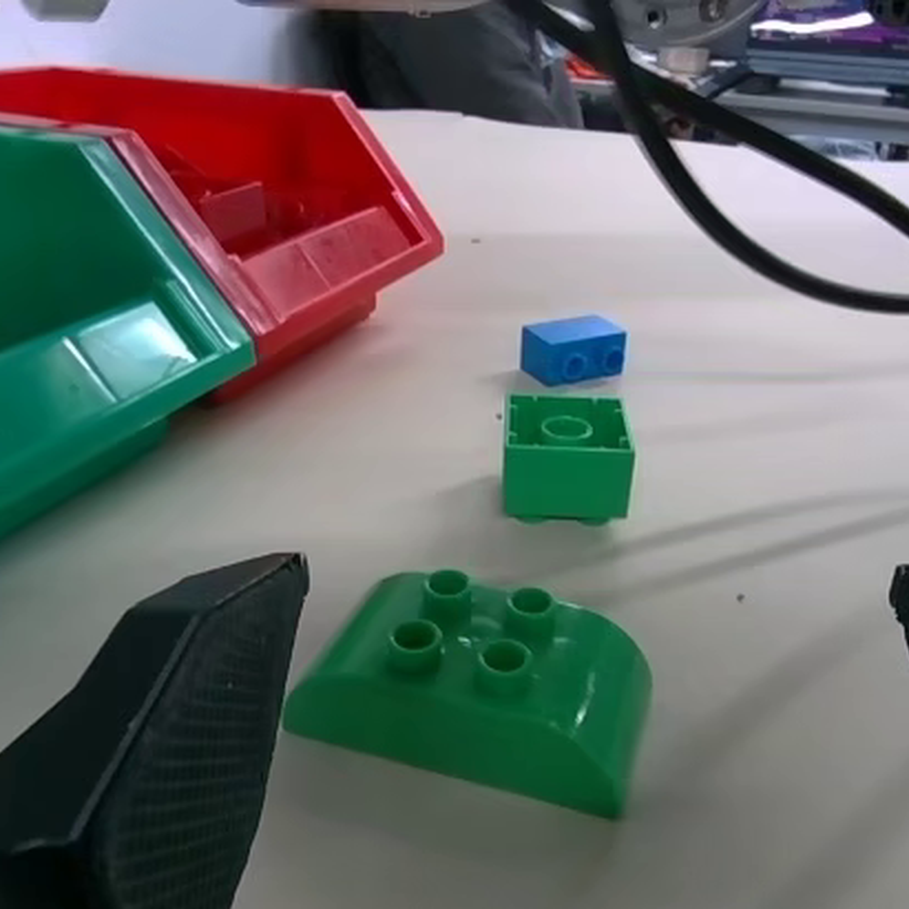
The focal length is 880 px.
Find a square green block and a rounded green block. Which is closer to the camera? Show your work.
Square green block: at (567, 454), depth ≈ 20.9 cm
Rounded green block: at (474, 691), depth ≈ 14.4 cm
Compare the depths: 14.4 < 20.9
Answer: rounded green block
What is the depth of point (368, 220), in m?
0.304
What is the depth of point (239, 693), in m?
0.081
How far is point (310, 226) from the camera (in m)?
0.292
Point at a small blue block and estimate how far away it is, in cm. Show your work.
Location: (571, 346)
Edges: (521, 358), (624, 343)
Apparent span = √((624 - 521)² + (358 - 343)²) = 104 px
True span ≈ 3.5 cm
Depth = focal length × true span / apparent span = 880 × 3.5 / 104 = 29.6 cm
